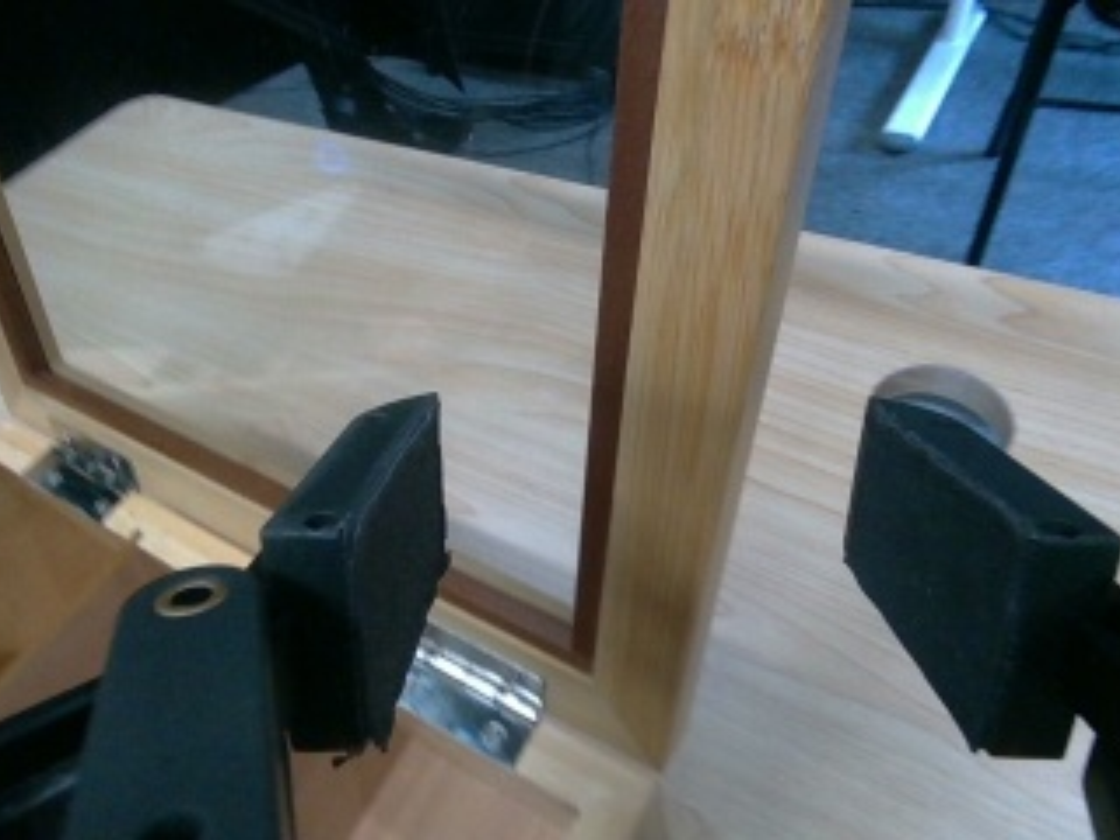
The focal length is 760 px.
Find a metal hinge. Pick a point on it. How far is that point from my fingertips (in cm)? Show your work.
Where the fingertips would meet: at (632, 463), depth ≈ 11.2 cm
Metal hinge: at (481, 691), depth ≈ 16.6 cm
Forward = object depth - fingertip depth = 16.6 - 11.2 = 5.4 cm
Right of the fingertips ≈ -2.9 cm
Down from the fingertips ≈ 5.3 cm
Straight-line distance = √(forward² + right² + down²) = √(5.4² + (-2.9)² + 5.3²) = 8.1 cm
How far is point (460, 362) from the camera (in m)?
0.329
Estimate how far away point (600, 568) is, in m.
0.135
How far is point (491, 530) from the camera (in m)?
0.275
